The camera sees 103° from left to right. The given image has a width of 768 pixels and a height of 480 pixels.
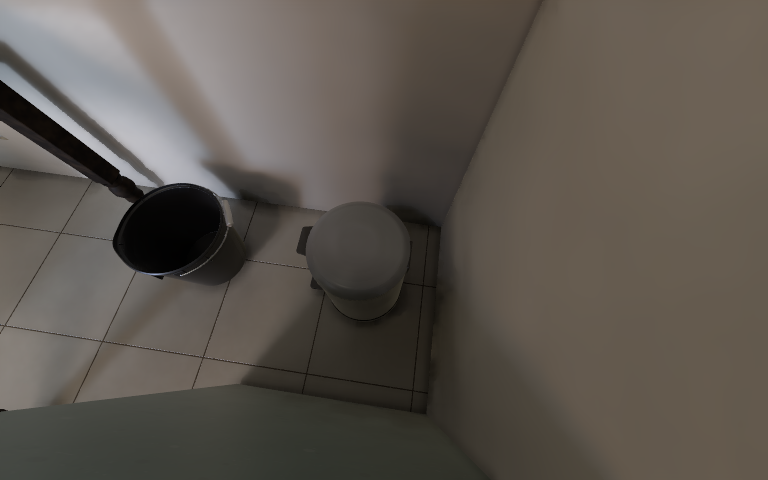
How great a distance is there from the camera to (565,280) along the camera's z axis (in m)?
0.282

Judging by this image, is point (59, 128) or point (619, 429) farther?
point (59, 128)

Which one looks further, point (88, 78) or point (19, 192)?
point (19, 192)

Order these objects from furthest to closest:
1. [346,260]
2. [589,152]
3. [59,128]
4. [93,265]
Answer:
1. [93,265]
2. [59,128]
3. [346,260]
4. [589,152]

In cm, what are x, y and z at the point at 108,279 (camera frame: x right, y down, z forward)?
(-94.2, 13.5, 104.6)

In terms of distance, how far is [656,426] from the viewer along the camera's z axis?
0.566ft

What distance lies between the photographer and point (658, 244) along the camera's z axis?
0.188 meters

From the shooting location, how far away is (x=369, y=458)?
39.0 cm

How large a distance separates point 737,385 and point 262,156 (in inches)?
37.90

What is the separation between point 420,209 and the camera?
1044 mm

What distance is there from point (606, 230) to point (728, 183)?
8.7 cm

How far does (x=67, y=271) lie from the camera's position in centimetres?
105.4

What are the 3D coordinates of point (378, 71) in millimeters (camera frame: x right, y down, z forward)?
(-10, -320, 580)

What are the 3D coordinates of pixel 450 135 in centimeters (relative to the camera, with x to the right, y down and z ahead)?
(15.4, -24.1, 70.6)

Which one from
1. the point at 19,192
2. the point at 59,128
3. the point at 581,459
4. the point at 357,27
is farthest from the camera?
the point at 19,192

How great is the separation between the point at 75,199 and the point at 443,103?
1405mm

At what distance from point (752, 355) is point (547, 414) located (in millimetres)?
185

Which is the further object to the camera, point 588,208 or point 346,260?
point 346,260

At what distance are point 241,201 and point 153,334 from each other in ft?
1.724

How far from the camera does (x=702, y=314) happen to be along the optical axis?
15.6 cm

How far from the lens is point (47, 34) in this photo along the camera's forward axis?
2.005 feet

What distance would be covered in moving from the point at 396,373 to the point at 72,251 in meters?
1.208

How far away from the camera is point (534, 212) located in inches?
14.47
